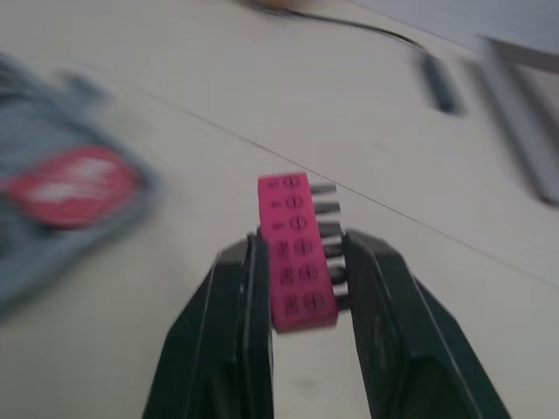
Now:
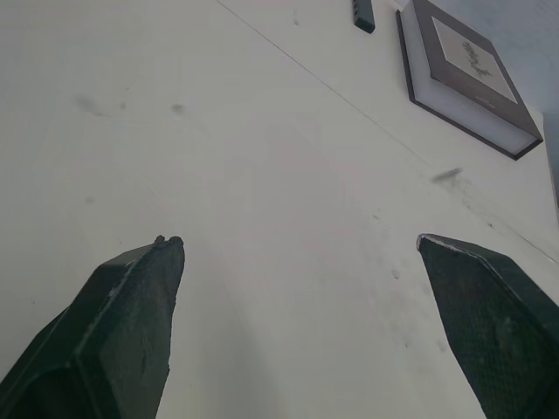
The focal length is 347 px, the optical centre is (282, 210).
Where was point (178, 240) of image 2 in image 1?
on the gripper
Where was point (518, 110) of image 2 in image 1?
out of view
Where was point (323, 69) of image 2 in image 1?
[445, 218]
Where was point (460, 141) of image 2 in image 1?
out of view
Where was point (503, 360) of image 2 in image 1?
on the gripper
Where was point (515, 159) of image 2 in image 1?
out of view
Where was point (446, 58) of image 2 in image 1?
out of view
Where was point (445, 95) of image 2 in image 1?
out of view
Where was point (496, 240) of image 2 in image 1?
out of view
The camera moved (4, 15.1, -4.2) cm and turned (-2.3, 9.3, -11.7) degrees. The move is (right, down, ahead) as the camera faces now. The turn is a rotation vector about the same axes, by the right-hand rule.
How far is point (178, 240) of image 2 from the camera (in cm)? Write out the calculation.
Match in image 1: it moves with the camera, so can't triangulate
Depth by eye ≈ 10.1 cm
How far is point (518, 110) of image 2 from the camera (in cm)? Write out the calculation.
Match in image 1: out of view, so can't triangulate
Depth by eye ≈ 43.3 cm
